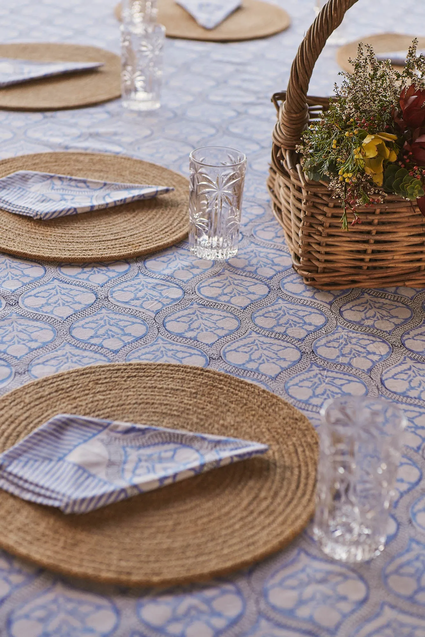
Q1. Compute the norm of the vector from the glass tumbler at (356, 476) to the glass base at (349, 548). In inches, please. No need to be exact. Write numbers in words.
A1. Three inches.

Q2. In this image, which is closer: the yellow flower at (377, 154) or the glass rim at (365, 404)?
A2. The glass rim.

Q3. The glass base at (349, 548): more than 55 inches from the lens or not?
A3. No.

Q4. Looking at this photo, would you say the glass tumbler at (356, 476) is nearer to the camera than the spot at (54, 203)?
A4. Yes.

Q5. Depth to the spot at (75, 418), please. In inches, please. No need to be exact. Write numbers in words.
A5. Forty-two inches.

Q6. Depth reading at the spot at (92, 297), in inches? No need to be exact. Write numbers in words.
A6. Fifty-three inches.

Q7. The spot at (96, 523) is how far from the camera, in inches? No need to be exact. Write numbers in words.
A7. Thirty-eight inches.

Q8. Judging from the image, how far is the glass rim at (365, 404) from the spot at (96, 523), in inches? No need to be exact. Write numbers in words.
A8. Ten inches.

